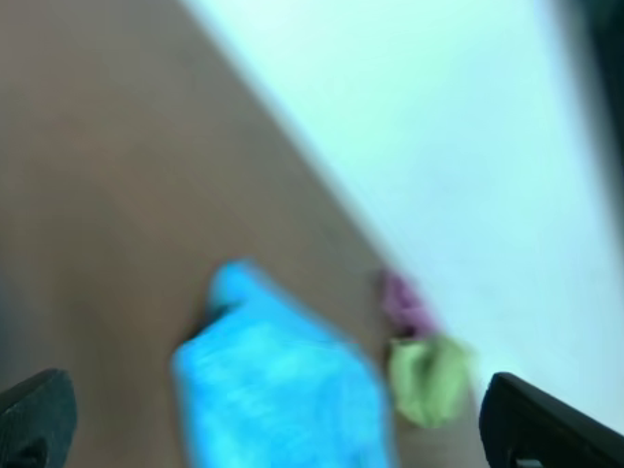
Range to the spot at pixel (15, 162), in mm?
I'd say 238 millimeters.
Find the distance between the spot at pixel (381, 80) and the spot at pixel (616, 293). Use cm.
Approximately 65.2 centimeters.
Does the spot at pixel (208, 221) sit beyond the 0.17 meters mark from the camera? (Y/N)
Y
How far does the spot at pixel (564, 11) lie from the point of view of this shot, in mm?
About 600 millimeters from the camera.
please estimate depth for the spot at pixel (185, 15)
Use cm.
51.2 centimeters from the camera.
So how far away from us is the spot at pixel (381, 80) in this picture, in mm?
645 millimeters.
